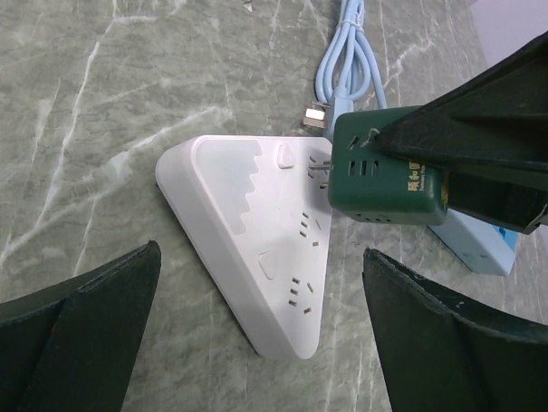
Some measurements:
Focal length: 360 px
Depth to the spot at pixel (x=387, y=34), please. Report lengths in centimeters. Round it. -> ~45 centimeters
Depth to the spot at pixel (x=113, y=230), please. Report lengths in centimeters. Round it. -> ~18 centimeters
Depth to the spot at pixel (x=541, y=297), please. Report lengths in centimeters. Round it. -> ~54 centimeters
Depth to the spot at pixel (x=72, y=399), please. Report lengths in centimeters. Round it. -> ~9 centimeters
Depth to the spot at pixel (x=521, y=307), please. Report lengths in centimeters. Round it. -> ~48 centimeters
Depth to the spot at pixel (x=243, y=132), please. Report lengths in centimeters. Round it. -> ~25 centimeters
